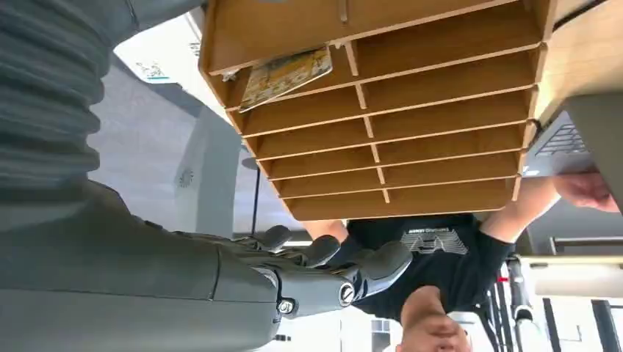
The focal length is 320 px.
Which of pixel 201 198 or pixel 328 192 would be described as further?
pixel 201 198

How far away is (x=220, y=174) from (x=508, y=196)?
1343mm

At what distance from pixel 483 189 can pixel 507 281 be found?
5.947ft

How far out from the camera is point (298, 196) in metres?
0.293

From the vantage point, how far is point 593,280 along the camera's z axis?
6.585ft

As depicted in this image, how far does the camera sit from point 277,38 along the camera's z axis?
19.4 cm

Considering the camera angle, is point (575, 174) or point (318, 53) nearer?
point (318, 53)

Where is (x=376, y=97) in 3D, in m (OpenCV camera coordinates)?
(0.043, -0.054, 0.214)

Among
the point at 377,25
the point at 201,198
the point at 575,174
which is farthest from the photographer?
the point at 201,198

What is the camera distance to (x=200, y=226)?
1.314 meters

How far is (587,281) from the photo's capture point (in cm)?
202.4

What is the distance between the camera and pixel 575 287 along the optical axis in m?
2.058

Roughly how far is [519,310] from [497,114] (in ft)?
5.854

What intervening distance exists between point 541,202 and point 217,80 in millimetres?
755

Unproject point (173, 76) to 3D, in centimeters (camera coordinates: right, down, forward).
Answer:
(-12.0, -8.8, 27.3)

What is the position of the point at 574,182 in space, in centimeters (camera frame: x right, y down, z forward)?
(44.3, 0.7, 53.0)

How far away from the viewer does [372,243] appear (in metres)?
0.845

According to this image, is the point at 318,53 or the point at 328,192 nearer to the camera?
the point at 318,53

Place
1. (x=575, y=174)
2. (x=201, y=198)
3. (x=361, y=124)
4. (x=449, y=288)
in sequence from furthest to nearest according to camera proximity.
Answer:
(x=201, y=198)
(x=449, y=288)
(x=575, y=174)
(x=361, y=124)

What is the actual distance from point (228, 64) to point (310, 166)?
0.350 feet

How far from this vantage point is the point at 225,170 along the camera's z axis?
1495 millimetres

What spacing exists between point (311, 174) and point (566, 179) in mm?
508

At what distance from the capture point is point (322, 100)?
23.0 cm
